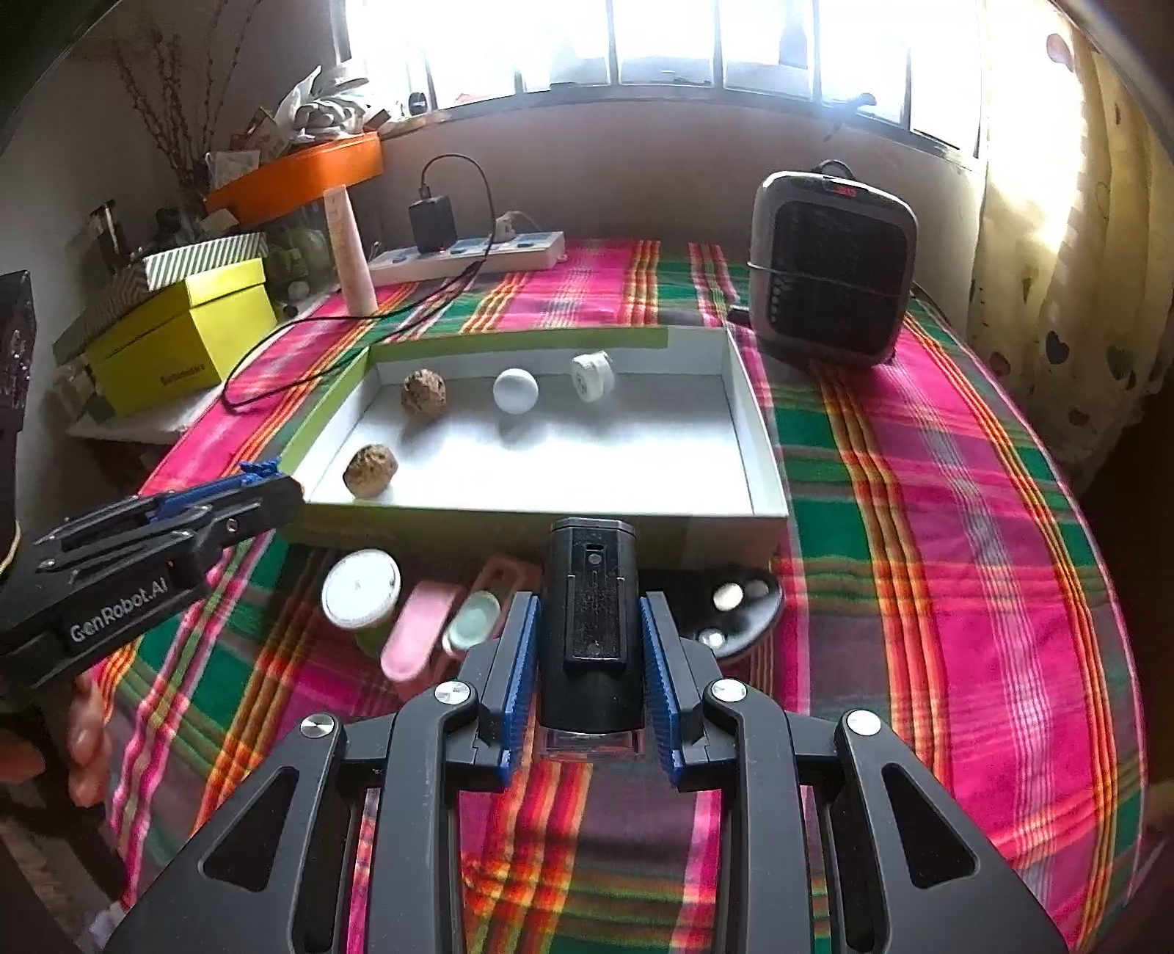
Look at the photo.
The white ball @ x=515, y=389 is approximately 2.6 cm in width.
From the viewpoint of this photo, the white ball @ x=515, y=389 is 24.7 cm away.
Along the camera's viewing axis, the small heater @ x=833, y=246 is 22.6 cm out.
